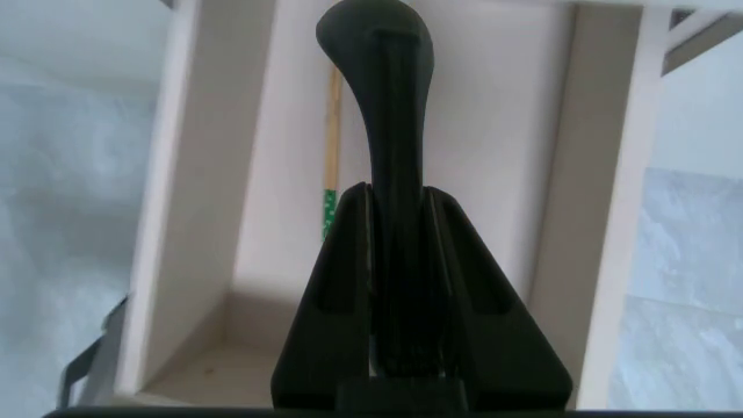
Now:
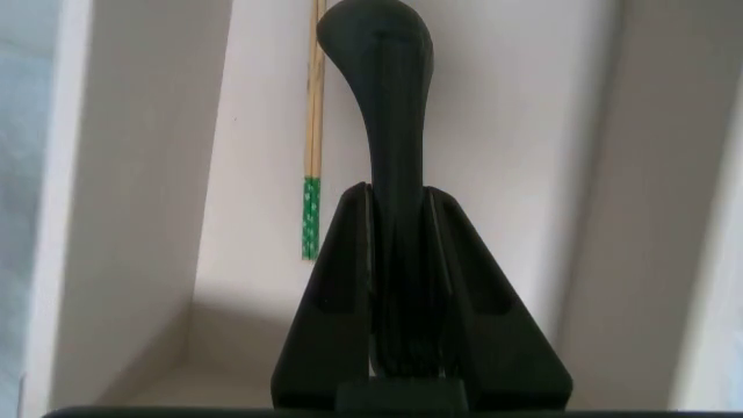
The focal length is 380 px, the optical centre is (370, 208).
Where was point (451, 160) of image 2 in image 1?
[440, 177]
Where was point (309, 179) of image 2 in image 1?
[328, 191]
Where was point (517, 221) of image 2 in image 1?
[492, 224]
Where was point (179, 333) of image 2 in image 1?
[221, 316]
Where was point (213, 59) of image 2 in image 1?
[254, 98]
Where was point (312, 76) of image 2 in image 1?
[331, 111]
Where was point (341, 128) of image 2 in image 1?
[353, 151]
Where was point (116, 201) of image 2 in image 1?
[189, 206]
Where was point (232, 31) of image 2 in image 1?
[268, 77]
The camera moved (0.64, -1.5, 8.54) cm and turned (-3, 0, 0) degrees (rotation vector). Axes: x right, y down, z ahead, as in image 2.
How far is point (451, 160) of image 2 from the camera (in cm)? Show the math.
Match in image 1: (440, 177)
Lens distortion: small
Corrected for the turn = (440, 177) rotated by (3, 0, 0) degrees = (440, 157)
Parallax in x = 440 − 451 = -11 px
Pixels from centre = 440 − 370 = 70 px
Depth = (focal length × move right − pixels from centre × move ahead) ÷ parallax = (380 × 0.64 − 70 × 8.54) ÷ (-11) = (243.2 − 597.8) ÷ (-11) = -354.6 ÷ (-11) = 32.2 cm
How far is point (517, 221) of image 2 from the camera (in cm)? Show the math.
Match in image 1: (492, 224)
Lens distortion: small
Corrected for the turn = (492, 224) rotated by (3, 0, 0) degrees = (492, 204)
Parallax in x = 492 − 517 = -25 px
Pixels from centre = 492 − 370 = 122 px
Depth = (focal length × move right − pixels from centre × move ahead) ÷ parallax = (380 × 0.64 − 122 × 8.54) ÷ (-25) = (243.2 − 1041.88) ÷ (-25) = -798.68 ÷ (-25) = 31.9 cm
